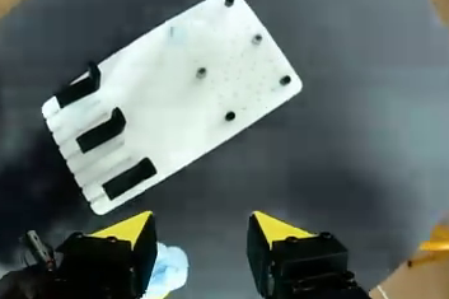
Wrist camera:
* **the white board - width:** 16 cm
